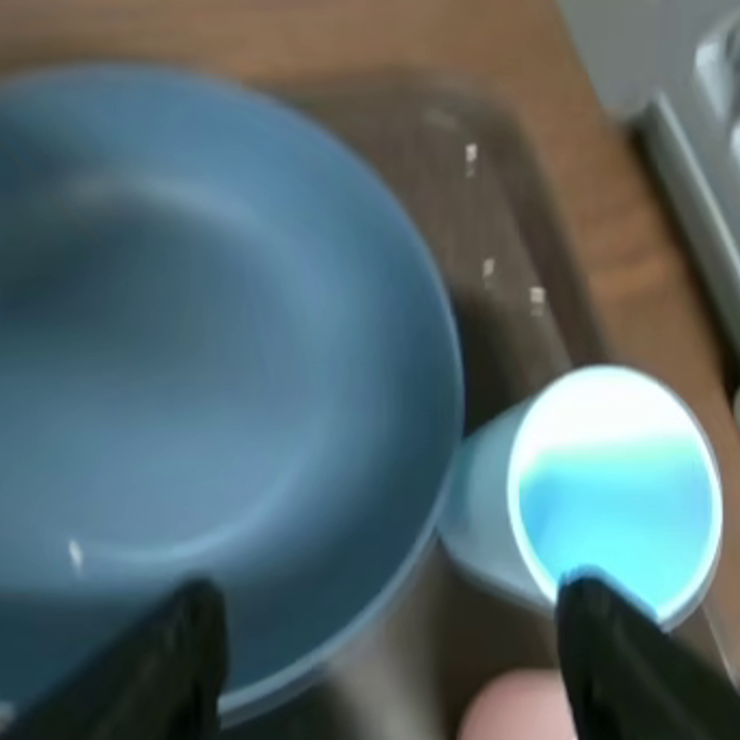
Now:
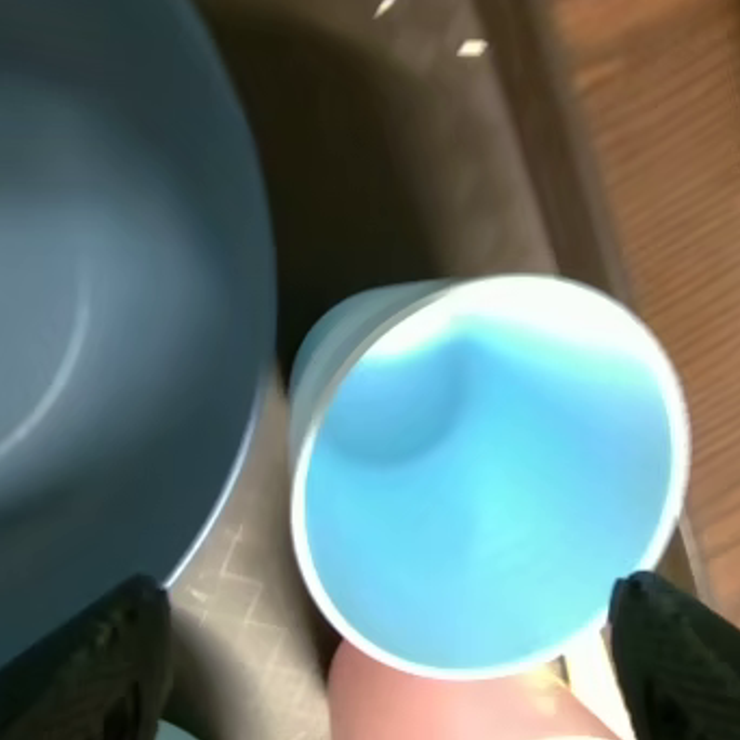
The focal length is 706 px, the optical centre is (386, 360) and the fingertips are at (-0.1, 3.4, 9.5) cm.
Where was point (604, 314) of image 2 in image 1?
[658, 406]
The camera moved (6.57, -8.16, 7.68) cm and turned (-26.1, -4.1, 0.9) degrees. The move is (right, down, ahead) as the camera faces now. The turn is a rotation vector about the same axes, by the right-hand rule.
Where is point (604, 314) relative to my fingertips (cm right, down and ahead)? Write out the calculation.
Match in image 1: (658, 406)
Lens distortion: small
Without the rotation = (658, 406) rotated by (26.1, 4.1, -0.9) degrees = (742, 60)
Shift in y = 60 - 314 = -254 px
Pixels from centre = 60 - 360 = -300 px
Depth = (focal length * move down - pixels from centre * move ahead) / shift = (706 * (-8.16) - (-300) * 7.68) / (-254) = (-5760.96 - (-2304)) / (-254) = -3456.96 / (-254) = 13.6 cm
Right of the camera = (x - centre x) * depth / focal length = (604 - 386) * 13.6 / 706 = 4.2 cm
Down from the camera = (y - centre y) * depth / focal length = (314 - 360) * 13.6 / 706 = -0.9 cm
Offset = (right, down, depth) - fingertips = (4.2, -0.9, 13.6) - (-0.1, 3.4, 9.5) = (4.3, -4.3, 4.1) cm
Between the fingers? no
